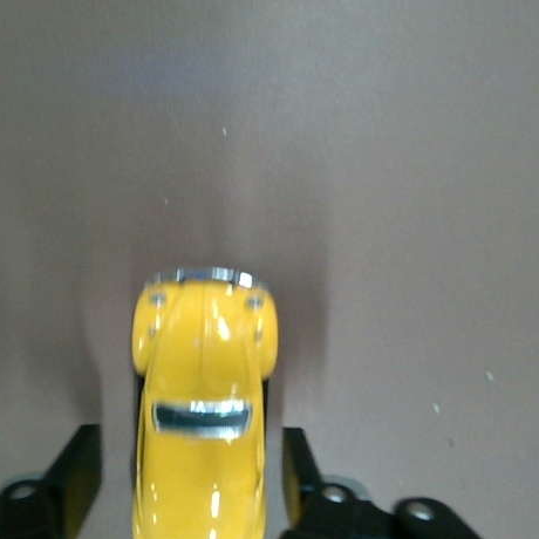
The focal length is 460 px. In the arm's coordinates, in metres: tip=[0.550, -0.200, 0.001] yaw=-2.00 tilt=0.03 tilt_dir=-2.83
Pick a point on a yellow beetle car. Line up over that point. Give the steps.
Yellow beetle car: at (204, 434)
Spot straight below the gripper: (194, 448)
Offset right in the picture ≈ 0.004 m
Offset up in the picture ≈ 0.020 m
Picture right, in the arm's axes = (cos(yaw), sin(yaw)) = (cos(-2.00), sin(-2.00)) = (-0.416, -0.909)
Picture up, in the arm's axes = (-sin(yaw), cos(yaw)) = (0.909, -0.416)
Move = offset right × picture right + offset up × picture up = 0.004 × (-0.416, -0.909) + 0.020 × (0.909, -0.416) = (0.017, -0.012) m
Goal = tip + move = (0.550, -0.200) + (0.017, -0.012) = (0.567, -0.212) m
Distance to move = √(0.017² + (-0.012)²) = 0.021 m
Lined up already (within 0.02 m)? 0.021 ≥ 0.02, so no
